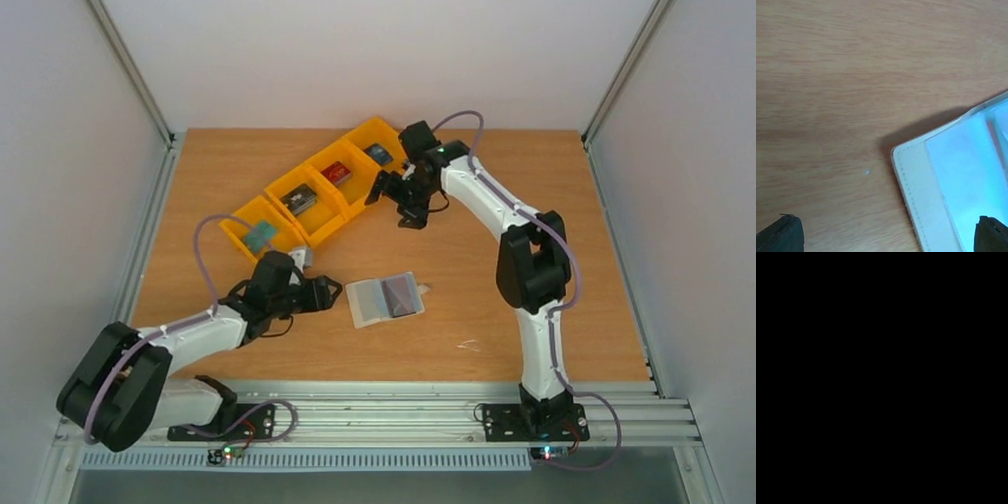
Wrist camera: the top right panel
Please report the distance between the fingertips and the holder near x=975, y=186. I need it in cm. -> 10.1 cm
